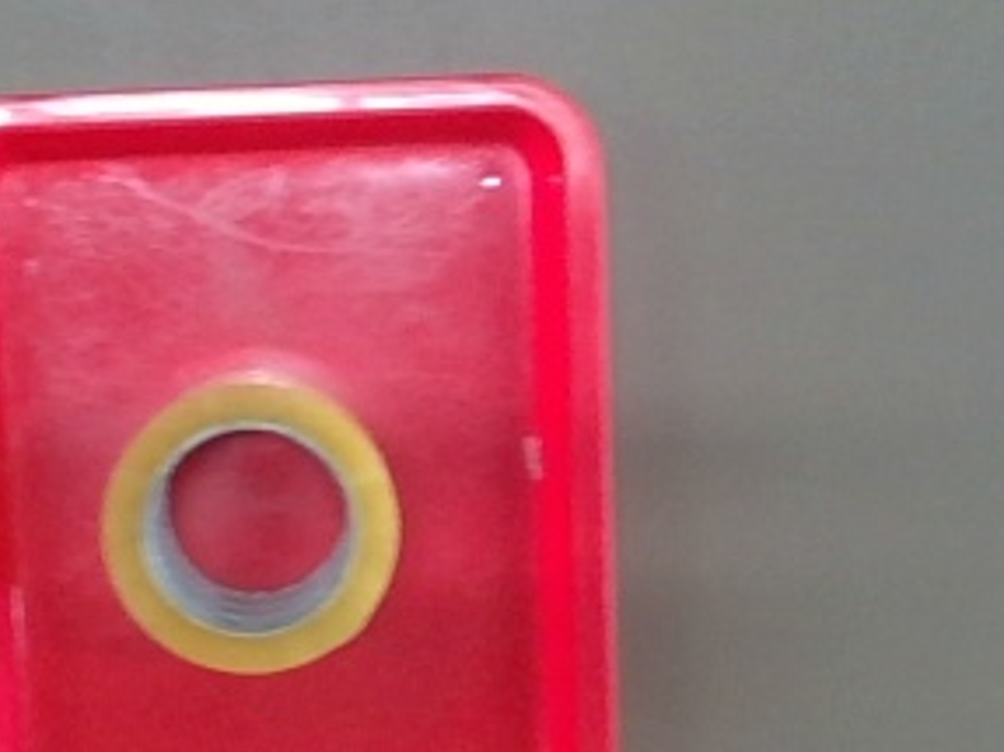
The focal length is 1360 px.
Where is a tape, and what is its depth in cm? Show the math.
Location: (253, 631)
Edge pixels: (118, 592), (381, 461)
Size in pixels = √((381 - 118)² + (592 - 461)²) = 294 px
Actual size ≈ 11.1 cm
Distance = focal length × actual size / size in pixels = 1360 × 11.1 / 294 = 51.3 cm
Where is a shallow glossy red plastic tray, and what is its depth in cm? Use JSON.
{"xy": [376, 246], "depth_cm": 55.2}
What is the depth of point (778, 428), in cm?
56.0
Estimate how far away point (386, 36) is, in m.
0.548
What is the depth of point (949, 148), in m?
0.551
